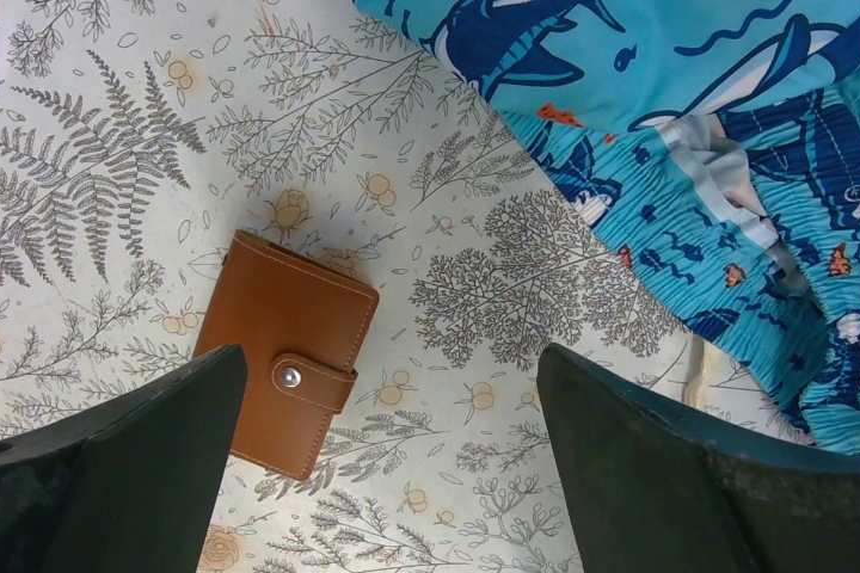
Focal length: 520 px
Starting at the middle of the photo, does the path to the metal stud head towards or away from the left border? towards
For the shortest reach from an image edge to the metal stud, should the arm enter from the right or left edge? left
